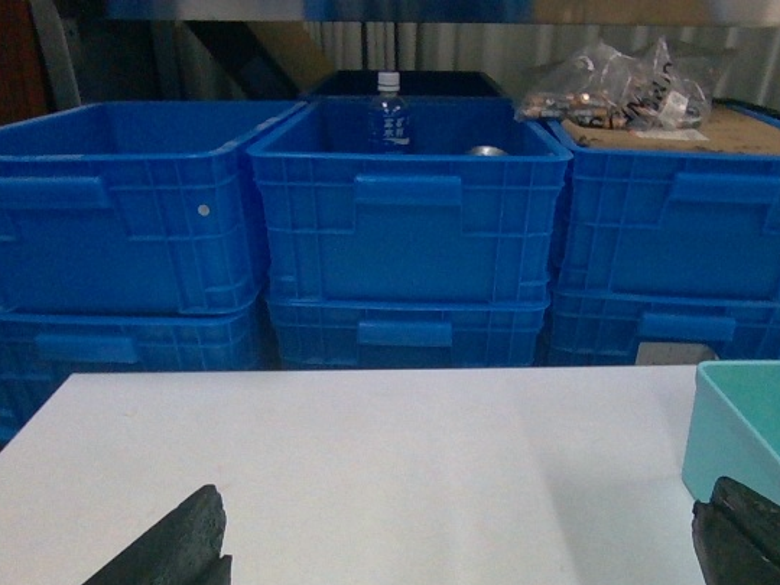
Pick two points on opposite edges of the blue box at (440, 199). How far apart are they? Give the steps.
Real size ≈ 29.0 cm
Opposite edges: (263, 198), (554, 201)
Apparent size = √((554 - 263)² + (201 - 198)²) = 291 px
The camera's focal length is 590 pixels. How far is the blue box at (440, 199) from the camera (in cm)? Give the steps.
Depth = focal length × real size / apparent size = 590 × 29.0 / 291 = 58.8 cm
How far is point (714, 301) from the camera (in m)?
0.660
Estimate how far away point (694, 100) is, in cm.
80.2
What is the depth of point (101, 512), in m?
0.438
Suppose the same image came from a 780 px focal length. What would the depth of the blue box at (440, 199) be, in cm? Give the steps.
Depth = focal length × real size / apparent size = 780 × 29.0 / 291 = 77.7 cm
